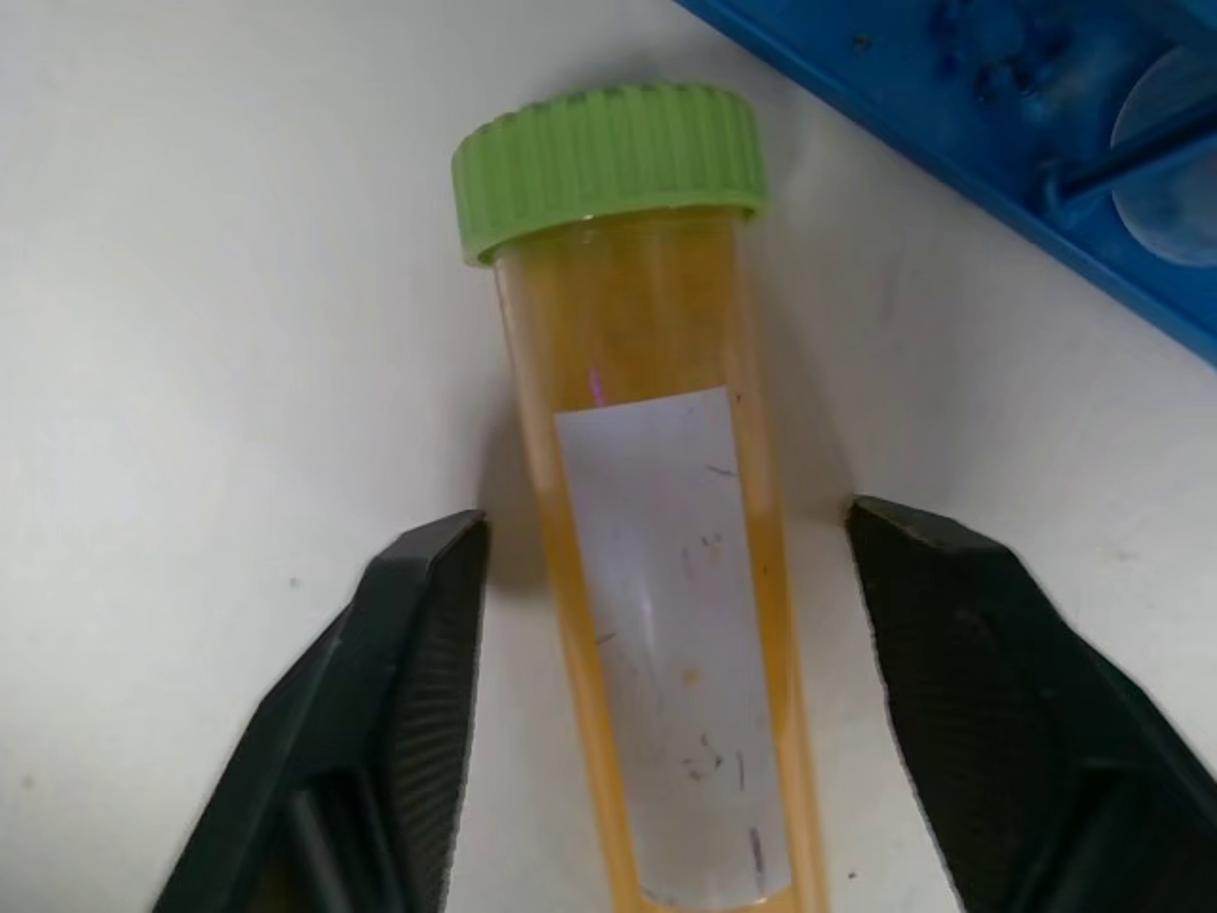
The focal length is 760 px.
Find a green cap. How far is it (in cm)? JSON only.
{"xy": [563, 160], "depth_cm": 7.8}
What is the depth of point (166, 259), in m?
0.102
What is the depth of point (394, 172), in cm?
9.8
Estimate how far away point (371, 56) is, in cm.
9.6
